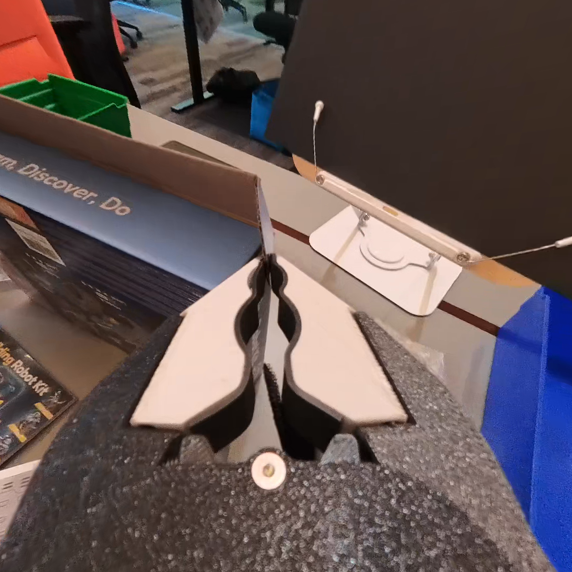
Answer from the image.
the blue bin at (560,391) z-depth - 37 cm.
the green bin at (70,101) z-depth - 60 cm.
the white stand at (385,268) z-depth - 47 cm.
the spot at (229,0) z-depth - 394 cm.
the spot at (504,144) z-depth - 28 cm.
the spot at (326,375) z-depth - 7 cm.
